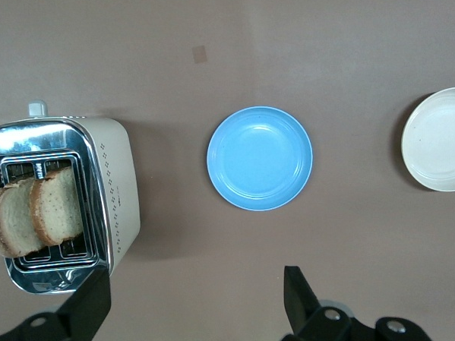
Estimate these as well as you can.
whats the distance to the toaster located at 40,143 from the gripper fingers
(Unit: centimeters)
My estimate: 32.3 centimeters.
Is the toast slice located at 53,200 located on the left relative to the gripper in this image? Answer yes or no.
yes
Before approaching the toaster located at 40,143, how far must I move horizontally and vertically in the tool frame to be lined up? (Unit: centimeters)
You'd move 22.2 centimeters left and 6.6 centimeters up.
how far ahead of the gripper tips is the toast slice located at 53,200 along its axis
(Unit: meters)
Around 0.220 meters forward.
